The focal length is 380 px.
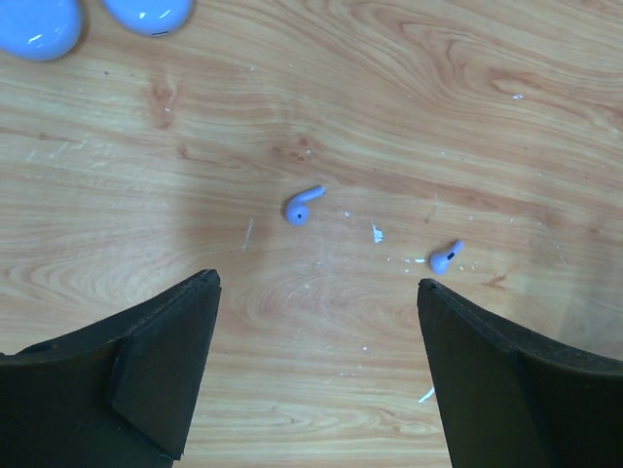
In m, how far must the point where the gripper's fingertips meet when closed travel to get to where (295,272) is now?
0.118

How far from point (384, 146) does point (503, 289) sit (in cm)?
15.9

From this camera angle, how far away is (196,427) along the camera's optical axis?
260 mm

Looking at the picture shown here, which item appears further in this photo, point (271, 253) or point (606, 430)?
point (271, 253)

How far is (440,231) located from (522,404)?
0.234m

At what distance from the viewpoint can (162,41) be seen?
22.7cm

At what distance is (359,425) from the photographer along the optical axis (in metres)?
0.294

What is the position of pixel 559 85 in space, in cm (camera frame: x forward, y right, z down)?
(30.9, 19.9, -12.5)

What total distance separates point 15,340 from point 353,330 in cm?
21.6

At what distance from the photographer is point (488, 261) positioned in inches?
12.19

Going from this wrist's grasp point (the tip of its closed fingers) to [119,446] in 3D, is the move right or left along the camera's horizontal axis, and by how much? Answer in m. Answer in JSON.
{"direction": "left", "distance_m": 0.042}

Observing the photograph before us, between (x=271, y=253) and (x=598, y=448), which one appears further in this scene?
(x=271, y=253)

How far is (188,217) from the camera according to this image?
243mm

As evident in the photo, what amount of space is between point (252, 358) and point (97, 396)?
200 mm

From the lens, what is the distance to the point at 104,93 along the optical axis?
0.222m

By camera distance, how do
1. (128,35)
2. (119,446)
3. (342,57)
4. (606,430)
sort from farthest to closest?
(342,57)
(128,35)
(119,446)
(606,430)

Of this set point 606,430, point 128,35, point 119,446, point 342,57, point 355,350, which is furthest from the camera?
point 355,350

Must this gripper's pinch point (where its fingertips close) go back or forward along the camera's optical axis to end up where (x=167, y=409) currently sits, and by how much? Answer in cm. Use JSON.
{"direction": "back", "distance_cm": 4.5}

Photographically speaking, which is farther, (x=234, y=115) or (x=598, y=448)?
(x=234, y=115)

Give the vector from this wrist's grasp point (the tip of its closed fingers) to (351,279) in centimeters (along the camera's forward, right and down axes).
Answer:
(12.9, 2.6, 1.2)

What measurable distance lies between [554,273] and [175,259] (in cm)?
31.1

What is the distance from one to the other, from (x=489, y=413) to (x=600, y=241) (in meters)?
0.338

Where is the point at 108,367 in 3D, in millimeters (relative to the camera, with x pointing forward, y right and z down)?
(76, -42, 26)

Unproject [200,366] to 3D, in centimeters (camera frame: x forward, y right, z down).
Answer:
(13.1, -4.1, 4.4)

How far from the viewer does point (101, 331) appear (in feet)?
0.288

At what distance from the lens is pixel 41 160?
0.218 m

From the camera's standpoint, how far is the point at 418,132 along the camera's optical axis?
0.279 m
